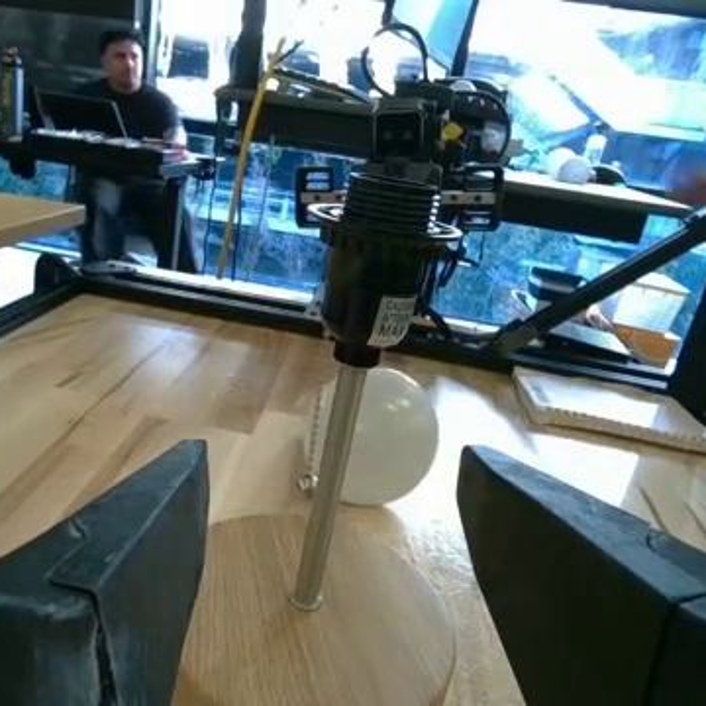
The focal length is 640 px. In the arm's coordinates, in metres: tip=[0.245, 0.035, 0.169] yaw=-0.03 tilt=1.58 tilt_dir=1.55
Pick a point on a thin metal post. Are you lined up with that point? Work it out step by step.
Thin metal post: at (350, 381)
Where the gripper would land if lowered vertically: below the image
Offset right in the image ~ 0.029 m
Offset up in the image ~ 0.141 m
Image right, in the arm's axes = (cos(yaw), sin(yaw)) = (cos(-0.03), sin(-0.03)) = (1.000, -0.030)
Image up, in the arm's axes = (-sin(yaw), cos(yaw)) = (0.030, 1.000)
Move = offset right * image right + offset up * image up = 0.029 * (1.000, -0.030) + 0.141 * (0.030, 1.000) = (0.033, 0.140) m
Goal = tip + move = (0.245, 0.035) + (0.033, 0.140) = (0.278, 0.175) m
Distance to move = sqrt(0.033**2 + 0.140**2) = 0.144 m
Lined up (within 0.02 m)? 0.144 >= 0.02, so no
